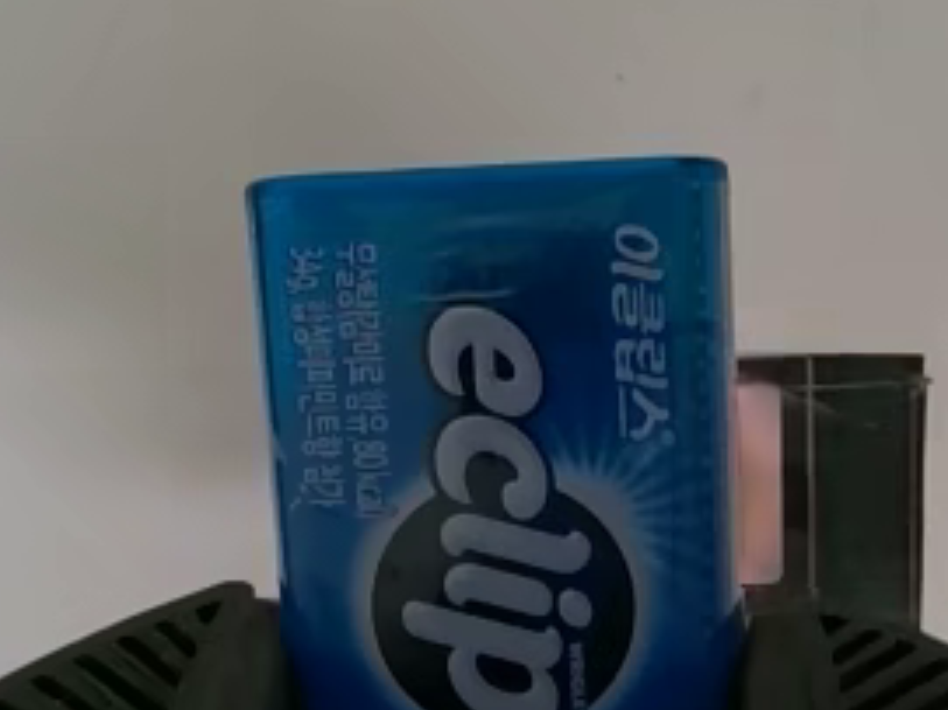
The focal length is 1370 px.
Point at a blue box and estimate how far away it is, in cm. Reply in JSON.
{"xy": [494, 341], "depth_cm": 10.9}
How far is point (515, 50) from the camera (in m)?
0.182
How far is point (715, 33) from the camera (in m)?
0.183
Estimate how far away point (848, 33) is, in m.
0.184
